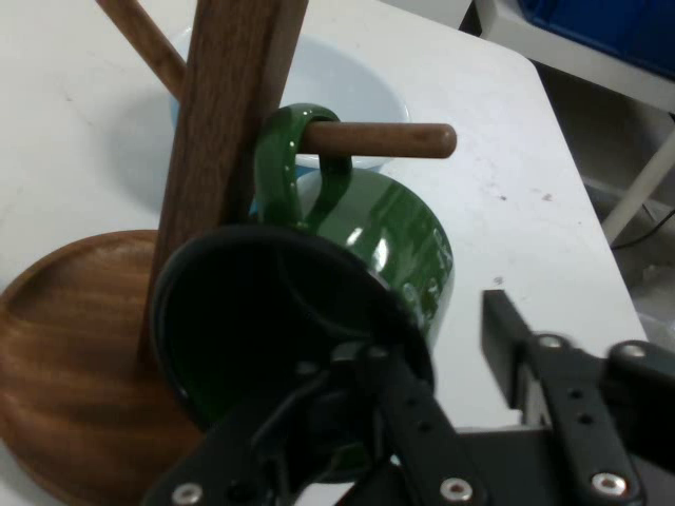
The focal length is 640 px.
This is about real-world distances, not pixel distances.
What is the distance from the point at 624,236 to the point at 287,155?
4.945ft

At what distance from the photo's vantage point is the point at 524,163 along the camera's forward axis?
549mm

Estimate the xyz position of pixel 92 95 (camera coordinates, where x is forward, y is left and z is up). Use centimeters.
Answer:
(42.2, 16.1, 10.3)

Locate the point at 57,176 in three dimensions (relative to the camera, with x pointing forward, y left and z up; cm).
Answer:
(35.8, 15.6, 4.2)

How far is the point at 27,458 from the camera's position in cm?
23.6

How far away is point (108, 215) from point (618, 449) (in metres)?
0.305

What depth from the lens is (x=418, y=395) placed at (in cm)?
12.1

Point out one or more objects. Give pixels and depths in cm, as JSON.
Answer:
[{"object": "brown wooden mug tree", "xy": [227, 127], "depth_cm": 21.3}, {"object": "bowl", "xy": [359, 85], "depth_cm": 42.3}, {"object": "dark green mug", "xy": [401, 233], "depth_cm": 19.7}]

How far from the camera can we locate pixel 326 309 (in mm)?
243

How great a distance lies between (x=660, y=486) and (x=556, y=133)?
56.1 cm

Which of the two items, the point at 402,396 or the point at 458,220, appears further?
the point at 458,220

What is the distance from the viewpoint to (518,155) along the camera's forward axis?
55.7 cm

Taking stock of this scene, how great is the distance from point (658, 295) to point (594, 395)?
55.44 inches

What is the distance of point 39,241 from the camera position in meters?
0.321

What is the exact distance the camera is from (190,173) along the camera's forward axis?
0.749ft

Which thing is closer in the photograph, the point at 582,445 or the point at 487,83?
the point at 582,445

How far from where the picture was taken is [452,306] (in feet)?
1.270

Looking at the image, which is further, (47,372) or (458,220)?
(458,220)
